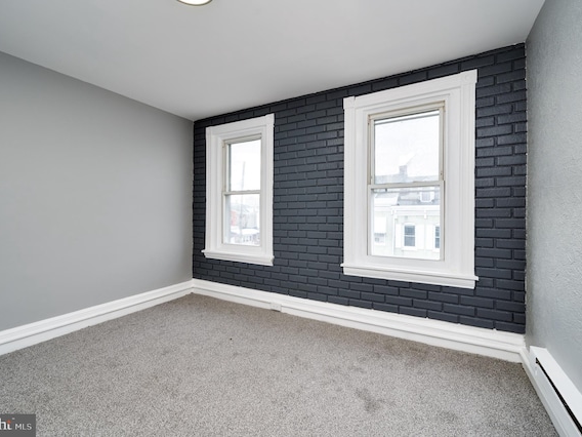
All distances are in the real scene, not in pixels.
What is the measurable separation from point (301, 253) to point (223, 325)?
1.13 m

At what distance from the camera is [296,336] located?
2595 mm

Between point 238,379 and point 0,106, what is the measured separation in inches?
114

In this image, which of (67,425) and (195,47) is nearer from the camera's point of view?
(67,425)

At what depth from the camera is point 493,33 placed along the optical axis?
2.03 meters

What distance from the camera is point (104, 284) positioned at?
9.86ft

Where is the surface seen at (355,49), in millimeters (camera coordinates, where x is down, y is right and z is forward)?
(-1385, 528, 2252)

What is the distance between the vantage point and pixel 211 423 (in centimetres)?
152

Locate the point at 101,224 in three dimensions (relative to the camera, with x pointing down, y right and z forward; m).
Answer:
(0.06, -2.04, 2.99)

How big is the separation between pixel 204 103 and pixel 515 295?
3693 millimetres

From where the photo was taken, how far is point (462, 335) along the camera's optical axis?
2318 millimetres

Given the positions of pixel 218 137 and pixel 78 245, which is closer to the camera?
pixel 78 245

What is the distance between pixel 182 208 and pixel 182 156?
74 cm

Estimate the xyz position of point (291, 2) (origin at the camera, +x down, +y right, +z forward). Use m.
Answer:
(-1.38, 0.00, 1.76)

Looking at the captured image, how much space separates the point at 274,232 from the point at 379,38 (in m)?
2.19

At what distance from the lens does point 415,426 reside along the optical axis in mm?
1502

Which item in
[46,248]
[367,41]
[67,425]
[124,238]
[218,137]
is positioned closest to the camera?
[67,425]

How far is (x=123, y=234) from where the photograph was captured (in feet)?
10.5

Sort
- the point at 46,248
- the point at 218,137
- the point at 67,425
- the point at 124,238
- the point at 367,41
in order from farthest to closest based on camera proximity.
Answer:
the point at 218,137
the point at 124,238
the point at 46,248
the point at 367,41
the point at 67,425

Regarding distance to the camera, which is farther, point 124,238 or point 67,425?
point 124,238

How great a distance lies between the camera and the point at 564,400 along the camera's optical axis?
136 centimetres

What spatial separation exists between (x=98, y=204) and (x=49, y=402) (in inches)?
74.2

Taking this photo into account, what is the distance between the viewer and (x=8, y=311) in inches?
91.7
